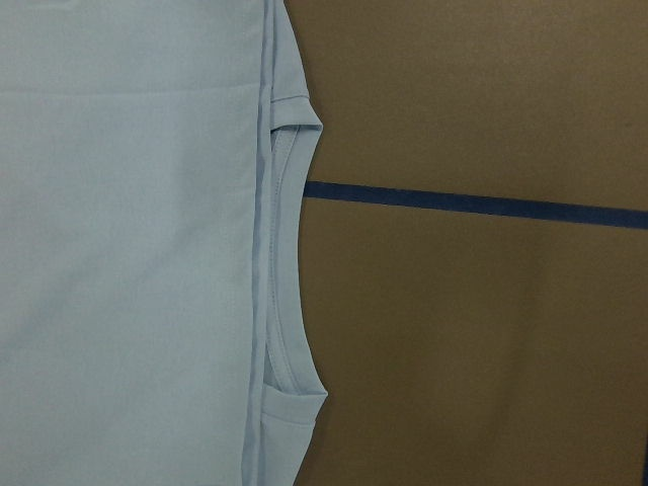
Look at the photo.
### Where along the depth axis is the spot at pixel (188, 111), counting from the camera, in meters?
0.291m, roughly.

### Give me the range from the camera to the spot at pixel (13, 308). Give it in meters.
Depth: 0.306m.

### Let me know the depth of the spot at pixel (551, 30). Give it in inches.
I'd say 10.4in.

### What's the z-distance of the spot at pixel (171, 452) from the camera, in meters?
0.288m.

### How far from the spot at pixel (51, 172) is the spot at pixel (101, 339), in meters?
Estimated: 0.114m.

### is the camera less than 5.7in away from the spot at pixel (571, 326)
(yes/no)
no

